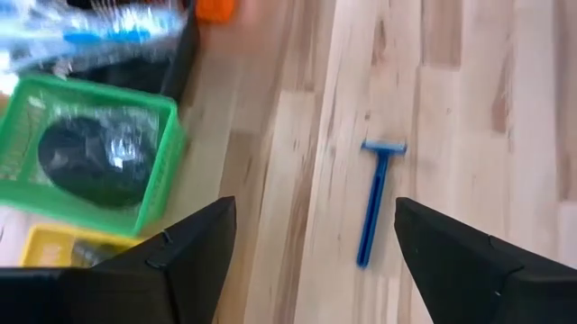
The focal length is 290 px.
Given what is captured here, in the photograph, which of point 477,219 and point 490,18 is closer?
point 477,219

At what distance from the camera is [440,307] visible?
80mm

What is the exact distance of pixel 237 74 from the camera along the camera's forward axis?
0.308m

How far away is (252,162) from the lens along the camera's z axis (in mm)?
285

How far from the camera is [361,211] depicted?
0.269 metres

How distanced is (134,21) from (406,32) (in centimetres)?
26.5

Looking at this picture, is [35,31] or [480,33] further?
[480,33]

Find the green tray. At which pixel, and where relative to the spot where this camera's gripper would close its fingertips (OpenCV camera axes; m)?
[90,162], offset (-0.185, -0.021, 0.143)

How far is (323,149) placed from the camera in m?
0.285

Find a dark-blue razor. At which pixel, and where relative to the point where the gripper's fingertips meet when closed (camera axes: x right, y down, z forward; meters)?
(374, 202), offset (0.066, 0.016, 0.157)

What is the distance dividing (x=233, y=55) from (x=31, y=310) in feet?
1.020

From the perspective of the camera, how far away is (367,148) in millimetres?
280

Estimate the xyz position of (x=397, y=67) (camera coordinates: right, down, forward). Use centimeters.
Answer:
(11.0, -10.1, 30.0)

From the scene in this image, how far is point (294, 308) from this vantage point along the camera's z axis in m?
0.254

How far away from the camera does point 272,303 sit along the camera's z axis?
0.256 meters

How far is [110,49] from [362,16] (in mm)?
252

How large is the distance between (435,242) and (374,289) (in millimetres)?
196

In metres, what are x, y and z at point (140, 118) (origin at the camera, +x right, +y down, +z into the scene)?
(-0.131, -0.040, 0.253)
